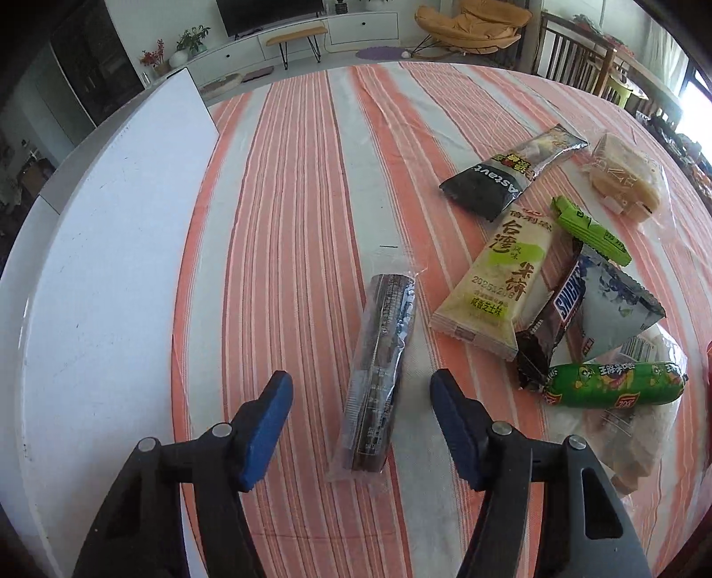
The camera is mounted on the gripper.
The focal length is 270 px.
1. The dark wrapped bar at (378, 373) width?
around 22 mm
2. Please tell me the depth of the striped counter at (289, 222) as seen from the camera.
around 168 mm
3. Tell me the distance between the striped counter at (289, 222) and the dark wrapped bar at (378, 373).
around 112 mm
